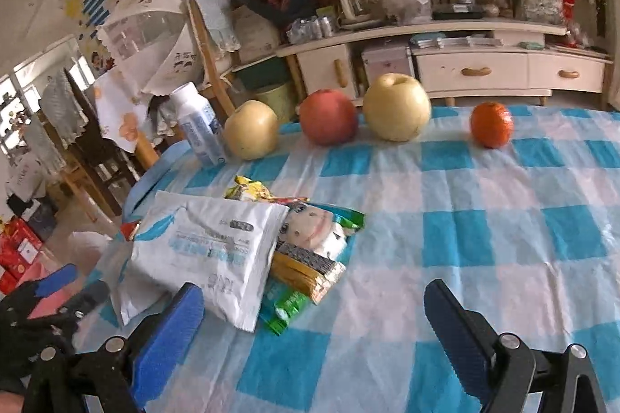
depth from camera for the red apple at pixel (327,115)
~319 millimetres

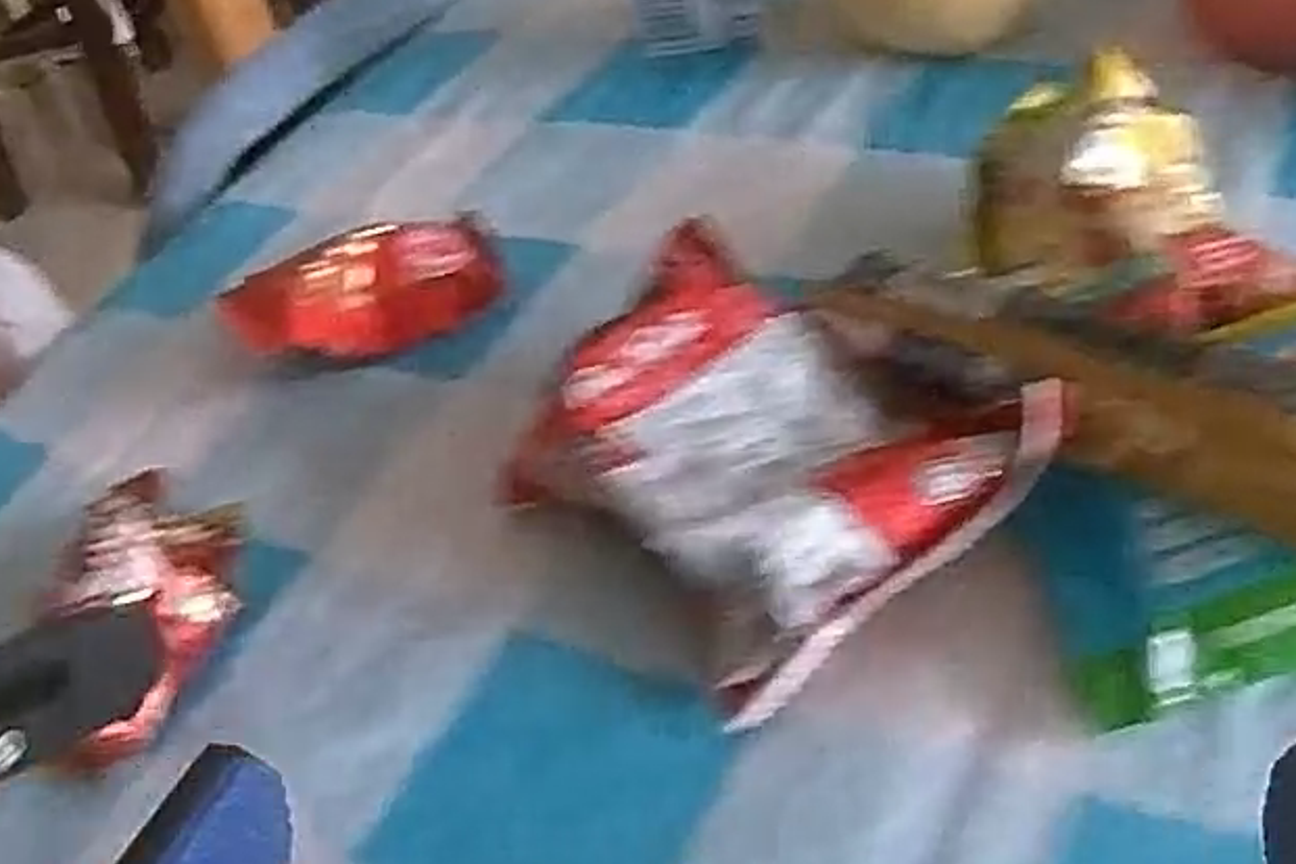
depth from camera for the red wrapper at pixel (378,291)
~305 millimetres

